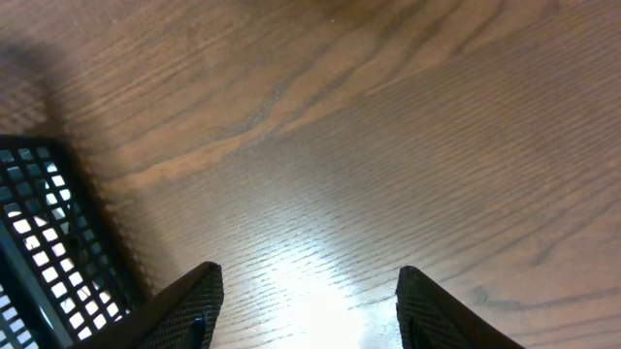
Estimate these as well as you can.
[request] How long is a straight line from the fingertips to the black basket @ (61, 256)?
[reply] The gap is 21.9 cm.
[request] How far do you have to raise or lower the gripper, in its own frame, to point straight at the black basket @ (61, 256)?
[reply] Shift 7.6 cm down.
